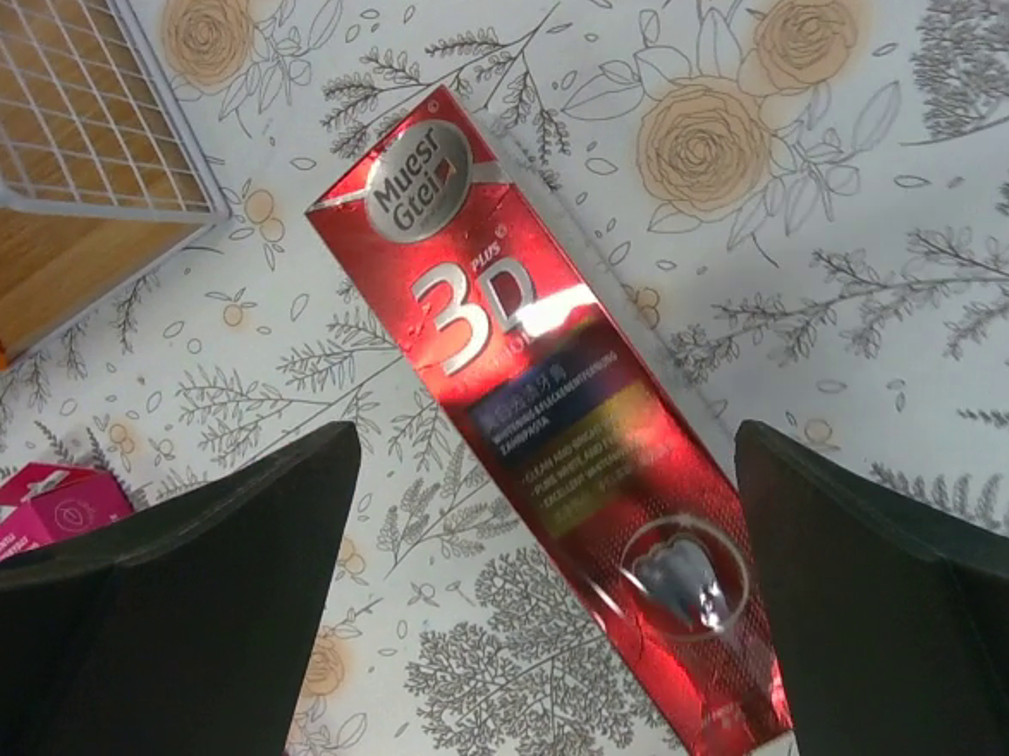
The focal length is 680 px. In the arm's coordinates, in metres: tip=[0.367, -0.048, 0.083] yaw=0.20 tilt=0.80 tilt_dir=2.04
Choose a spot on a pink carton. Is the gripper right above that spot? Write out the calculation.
Pink carton: pixel (55, 502)
Going straight down, the gripper lands at: (579, 410)
Gap right in the picture ≈ -0.208 m
Gap up in the picture ≈ -0.050 m
Picture right, in the arm's axes = (cos(yaw), sin(yaw)) = (cos(0.20), sin(0.20)) = (0.980, 0.199)
Picture up, in the arm's axes = (-sin(yaw), cos(yaw)) = (-0.199, 0.980)
Move = gap right * picture right + gap up * picture up = -0.208 * (0.980, 0.199) + (-0.050) * (-0.199, 0.980) = (-0.194, -0.090) m
Goal = tip + move = (0.367, -0.048) + (-0.194, -0.090) = (0.173, -0.138) m
Distance to move = sqrt((-0.194)^2 + (-0.090)^2) = 0.214 m
Lined up (within 0.02 m)? 0.214 >= 0.02, so no
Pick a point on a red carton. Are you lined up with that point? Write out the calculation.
Red carton: pixel (434, 227)
Going straight down, the gripper lands at: (579, 410)
Gap right in the picture ≈ -0.041 m
Gap up in the picture ≈ 0.049 m
Picture right, in the arm's axes = (cos(yaw), sin(yaw)) = (cos(0.20), sin(0.20)) = (0.980, 0.199)
Picture up, in the arm's axes = (-sin(yaw), cos(yaw)) = (-0.199, 0.980)
Move = gap right * picture right + gap up * picture up = -0.041 * (0.980, 0.199) + 0.049 * (-0.199, 0.980) = (-0.050, 0.040) m
Goal = tip + move = (0.367, -0.048) + (-0.050, 0.040) = (0.317, -0.008) m
Distance to move = sqrt((-0.050)^2 + 0.040^2) = 0.064 m
Lined up (within 0.02 m)? 0.064 >= 0.02, so no
